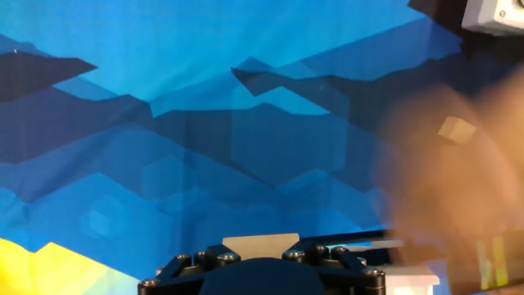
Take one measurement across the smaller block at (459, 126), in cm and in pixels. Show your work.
Physical span ≈ 3.2 cm
Opposite edges: (452, 140), (463, 119)
Apparent span = √((463 − 452)² + (140 − 119)²) = 24 px
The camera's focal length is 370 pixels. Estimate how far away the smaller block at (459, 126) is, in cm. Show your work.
Distance = focal length × physical span / apparent span = 370 × 3.2 / 24 = 49.3 cm
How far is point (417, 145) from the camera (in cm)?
55.0
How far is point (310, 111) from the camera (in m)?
0.53
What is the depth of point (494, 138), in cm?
55.3
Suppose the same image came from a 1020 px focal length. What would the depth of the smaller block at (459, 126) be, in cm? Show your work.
Distance = focal length × physical span / apparent span = 1020 × 3.2 / 24 = 136.0 cm
